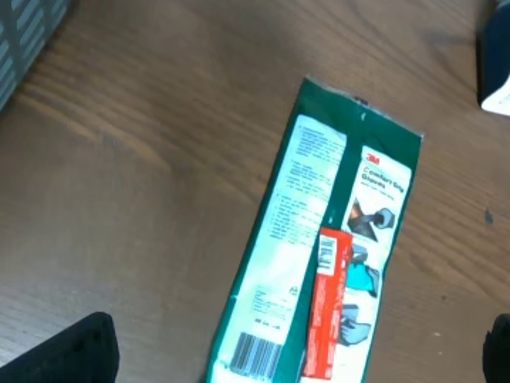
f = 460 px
- Say someone nudges the green pack straight toward the middle of the picture. Would it slide left or right?
- left
- Which edge of the photo, right or left, is the green pack nearer to?
- right
